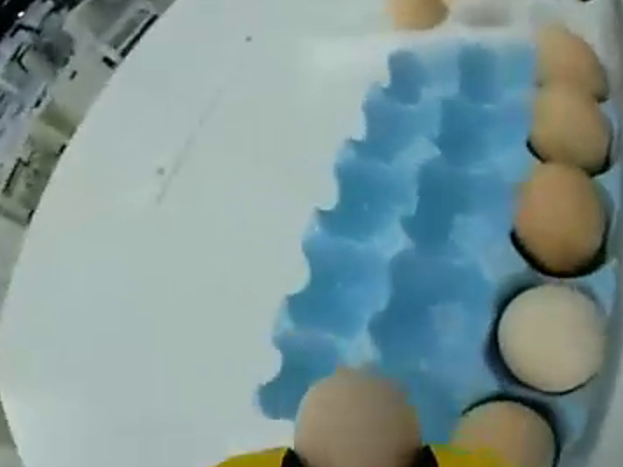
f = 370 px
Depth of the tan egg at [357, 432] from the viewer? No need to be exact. 9 cm
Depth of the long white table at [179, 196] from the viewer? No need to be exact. 34 cm
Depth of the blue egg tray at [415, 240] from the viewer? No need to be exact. 16 cm
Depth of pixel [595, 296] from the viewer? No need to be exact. 11 cm
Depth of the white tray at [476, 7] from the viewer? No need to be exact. 21 cm
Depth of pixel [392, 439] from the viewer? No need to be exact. 9 cm
